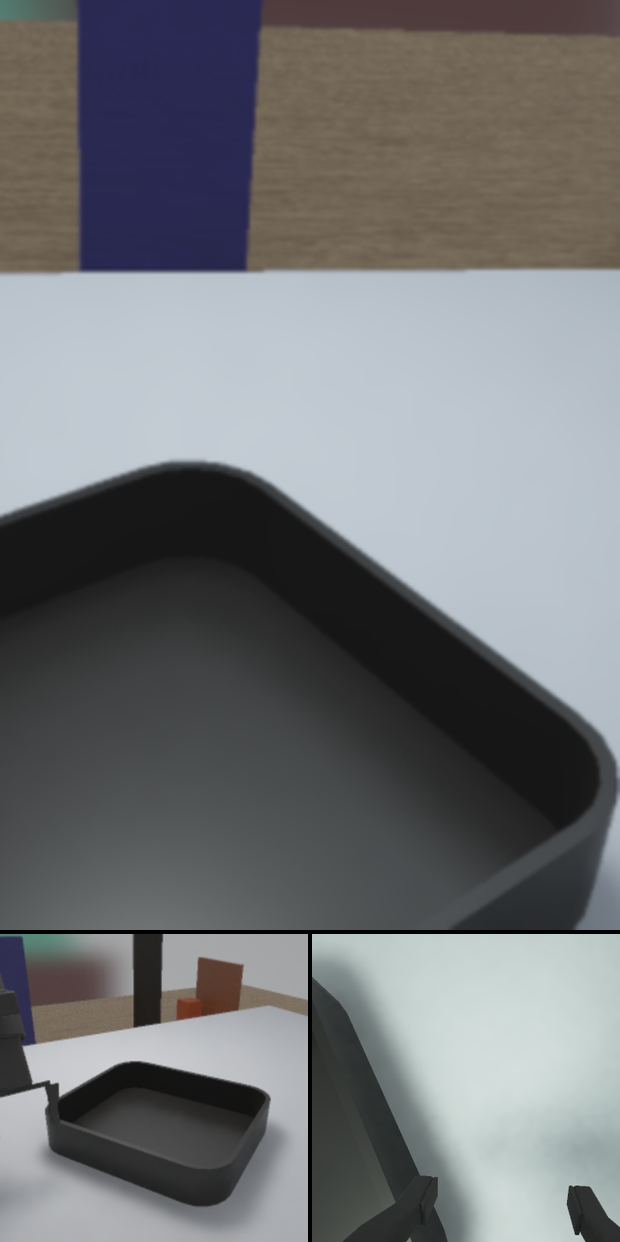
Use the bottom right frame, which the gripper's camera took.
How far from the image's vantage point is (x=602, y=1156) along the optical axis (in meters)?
0.190

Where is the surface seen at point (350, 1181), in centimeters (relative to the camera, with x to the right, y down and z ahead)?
(-7.9, 6.6, 21.7)

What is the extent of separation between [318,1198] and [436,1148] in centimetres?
8.7

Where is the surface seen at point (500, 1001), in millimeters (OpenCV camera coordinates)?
(30, -73, 241)

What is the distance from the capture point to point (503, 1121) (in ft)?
0.691

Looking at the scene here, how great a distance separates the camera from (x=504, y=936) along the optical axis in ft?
0.852

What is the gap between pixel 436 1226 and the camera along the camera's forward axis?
0.187 metres

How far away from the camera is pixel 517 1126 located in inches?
8.17

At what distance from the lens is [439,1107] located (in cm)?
22.4

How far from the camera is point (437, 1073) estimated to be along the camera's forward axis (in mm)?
232

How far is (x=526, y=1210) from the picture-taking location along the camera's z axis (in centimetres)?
19.0

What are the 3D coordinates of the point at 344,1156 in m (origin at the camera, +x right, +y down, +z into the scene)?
(-0.086, 0.050, 0.223)

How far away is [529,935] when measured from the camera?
0.838ft
